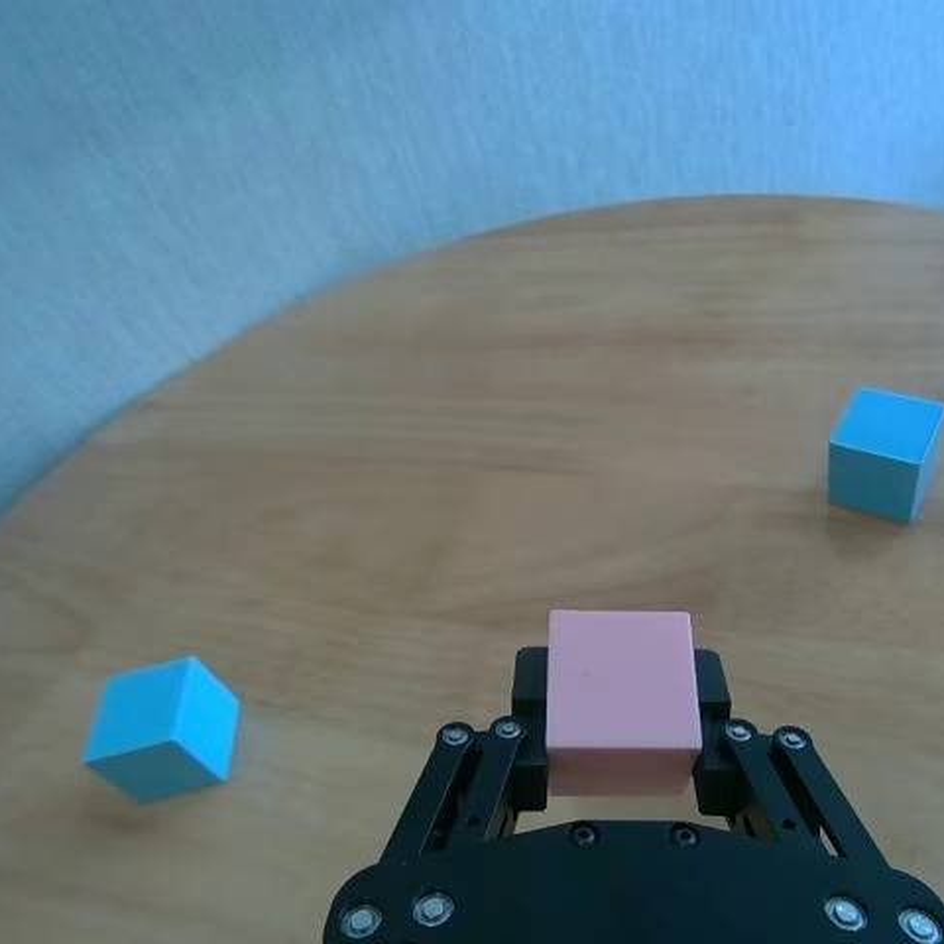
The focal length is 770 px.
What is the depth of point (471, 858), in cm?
10.4
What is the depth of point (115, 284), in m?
0.40
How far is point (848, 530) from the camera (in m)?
0.27
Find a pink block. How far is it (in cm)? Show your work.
Location: (624, 712)
Edge pixels: (624, 612), (624, 793)
Apparent size = 793 - 612 = 181 px
Actual size: about 3.6 cm
Depth = focal length * actual size / apparent size = 770 * 3.6 / 181 = 15.3 cm
